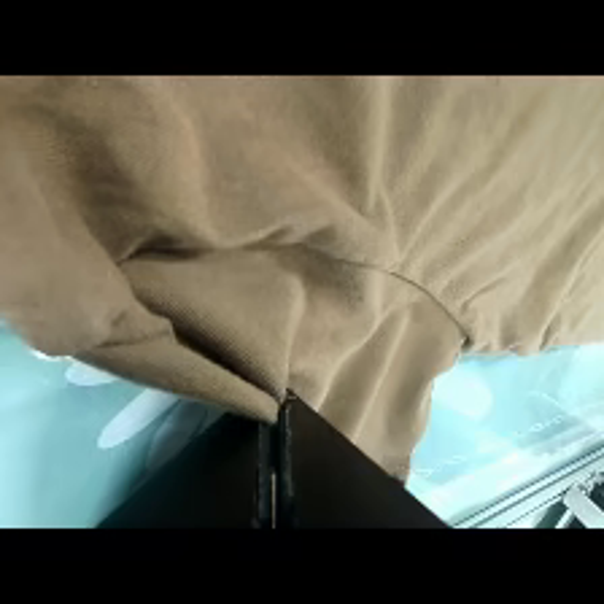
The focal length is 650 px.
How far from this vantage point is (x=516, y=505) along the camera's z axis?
0.505 meters
